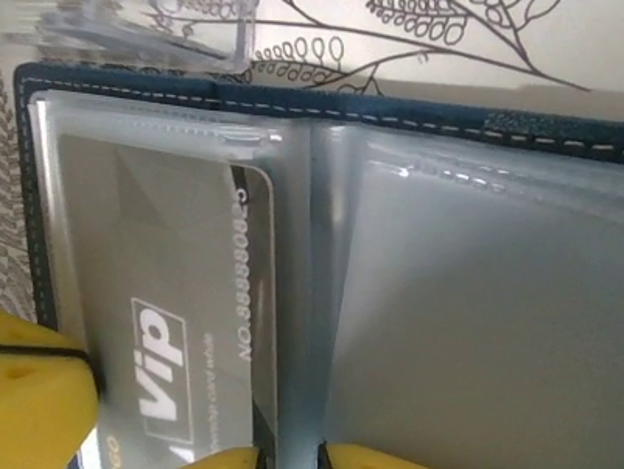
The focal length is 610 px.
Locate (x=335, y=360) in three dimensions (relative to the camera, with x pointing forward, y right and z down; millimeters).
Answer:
(91, 3, 19)

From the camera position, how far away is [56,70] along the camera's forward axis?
12.4cm

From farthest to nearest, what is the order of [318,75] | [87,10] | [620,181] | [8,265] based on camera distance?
1. [8,265]
2. [87,10]
3. [318,75]
4. [620,181]

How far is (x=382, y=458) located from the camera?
0.272 ft

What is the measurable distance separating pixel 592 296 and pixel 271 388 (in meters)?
0.047

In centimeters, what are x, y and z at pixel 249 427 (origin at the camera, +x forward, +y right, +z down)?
(9.8, -1.0, 3.1)

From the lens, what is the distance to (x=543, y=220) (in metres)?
0.072

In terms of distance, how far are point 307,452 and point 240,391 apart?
1.5cm

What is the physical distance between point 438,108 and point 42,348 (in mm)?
89

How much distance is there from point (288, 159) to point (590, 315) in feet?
0.140

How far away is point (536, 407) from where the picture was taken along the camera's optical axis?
0.076 m

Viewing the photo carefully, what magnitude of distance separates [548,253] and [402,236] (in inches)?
0.73

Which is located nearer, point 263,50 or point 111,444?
point 263,50

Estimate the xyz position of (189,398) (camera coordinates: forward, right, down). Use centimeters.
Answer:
(10.6, -2.2, 2.9)

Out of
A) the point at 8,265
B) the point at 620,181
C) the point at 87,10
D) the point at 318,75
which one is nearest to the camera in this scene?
the point at 620,181

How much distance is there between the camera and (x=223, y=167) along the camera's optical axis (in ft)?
0.289

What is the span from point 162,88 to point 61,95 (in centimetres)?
2.1

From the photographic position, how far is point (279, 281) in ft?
0.290

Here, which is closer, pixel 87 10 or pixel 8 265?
pixel 87 10

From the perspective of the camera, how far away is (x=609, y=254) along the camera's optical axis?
0.068 m

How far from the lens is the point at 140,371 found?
114mm

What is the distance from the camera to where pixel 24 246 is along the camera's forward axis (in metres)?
0.150

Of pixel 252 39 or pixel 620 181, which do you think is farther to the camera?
pixel 252 39
